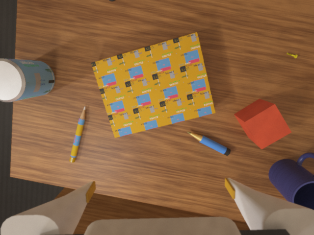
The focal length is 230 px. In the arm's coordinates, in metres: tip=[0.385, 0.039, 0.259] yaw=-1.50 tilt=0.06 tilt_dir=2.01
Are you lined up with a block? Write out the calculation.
Block: at (262, 123)
Spot straight below the gripper: (166, 113)
Gap right in the image ≈ 0.173 m
Gap up in the image ≈ -0.014 m
Image right, in the arm's axes = (cos(yaw), sin(yaw)) = (cos(-1.50), sin(-1.50)) = (0.071, -0.997)
Image up, in the arm's axes = (-sin(yaw), cos(yaw)) = (0.997, 0.071)
Move = gap right × image right + gap up × image up = 0.173 × (0.071, -0.997) + (-0.014) × (0.997, 0.071) = (-0.002, -0.173) m
New position = tip + move = (0.385, 0.039) + (-0.002, -0.173) = (0.383, -0.134) m
Length of the move = √((-0.002)² + (-0.173)²) = 0.173 m
Lined up (within 0.02 m)? 0.173 ≥ 0.02, so no
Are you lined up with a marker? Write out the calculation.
Marker: at (211, 144)
Spot straight below the gripper: (166, 113)
Gap right in the image ≈ 0.094 m
Gap up in the image ≈ -0.073 m
Image right, in the arm's axes = (cos(yaw), sin(yaw)) = (cos(-1.50), sin(-1.50)) = (0.071, -0.997)
Image up, in the arm's axes = (-sin(yaw), cos(yaw)) = (0.997, 0.071)
Move = gap right × image right + gap up × image up = 0.094 × (0.071, -0.997) + (-0.073) × (0.997, 0.071) = (-0.066, -0.099) m
New position = tip + move = (0.385, 0.039) + (-0.066, -0.099) = (0.319, -0.060) m
Length of the move = √((-0.066)² + (-0.099)²) = 0.119 m
Lined up (within 0.02 m)? 0.119 ≥ 0.02, so no
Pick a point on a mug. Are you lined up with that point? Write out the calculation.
Mug: at (293, 180)
Spot straight below the gripper: (166, 113)
Gap right in the image ≈ 0.233 m
Gap up in the image ≈ -0.124 m
Image right, in the arm's axes = (cos(yaw), sin(yaw)) = (cos(-1.50), sin(-1.50)) = (0.071, -0.997)
Image up, in the arm's axes = (-sin(yaw), cos(yaw)) = (0.997, 0.071)
Move = gap right × image right + gap up × image up = 0.233 × (0.071, -0.997) + (-0.124) × (0.997, 0.071) = (-0.107, -0.241) m
New position = tip + move = (0.385, 0.039) + (-0.107, -0.241) = (0.278, -0.202) m
Length of the move = √((-0.107)² + (-0.241)²) = 0.264 m
Lined up (within 0.02 m)? 0.264 ≥ 0.02, so no
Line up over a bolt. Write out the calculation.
Bolt: at (295, 56)
Spot straight below the gripper: (166, 113)
Gap right in the image ≈ 0.254 m
Gap up in the image ≈ 0.103 m
Image right, in the arm's axes = (cos(yaw), sin(yaw)) = (cos(-1.50), sin(-1.50)) = (0.071, -0.997)
Image up, in the arm's axes = (-sin(yaw), cos(yaw)) = (0.997, 0.071)
Move = gap right × image right + gap up × image up = 0.254 × (0.071, -0.997) + 0.103 × (0.997, 0.071) = (0.121, -0.246) m
New position = tip + move = (0.385, 0.039) + (0.121, -0.246) = (0.506, -0.207) m
Length of the move = √(0.121² + (-0.246)²) = 0.274 m
Lined up before moving (within 0.02 m)? 0.274 ≥ 0.02, so no
